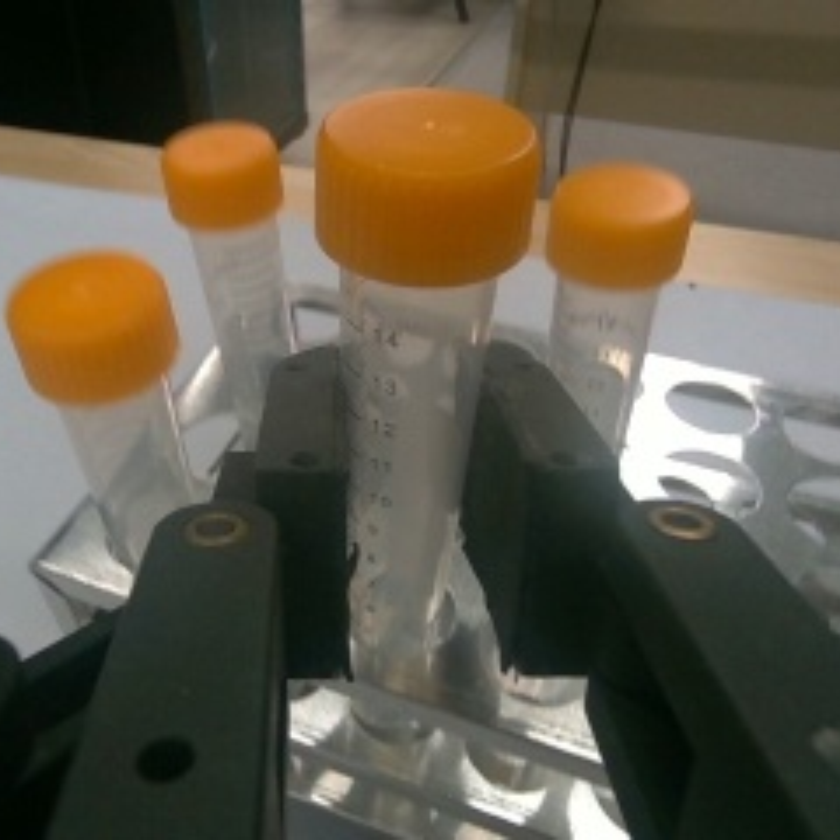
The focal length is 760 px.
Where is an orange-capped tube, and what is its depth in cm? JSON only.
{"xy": [89, 316], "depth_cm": 9.4}
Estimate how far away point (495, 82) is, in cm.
253.8
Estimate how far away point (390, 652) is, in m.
0.10
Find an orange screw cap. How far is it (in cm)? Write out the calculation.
Pixel: (621, 201)
Edges: (552, 220), (688, 231)
Span in the image = √((688 - 552)² + (231 - 220)²) = 136 px
Actual span ≈ 1.9 cm
Depth = focal length · actual span / span in the image = 760 · 1.9 / 136 = 10.6 cm
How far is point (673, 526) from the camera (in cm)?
7.3
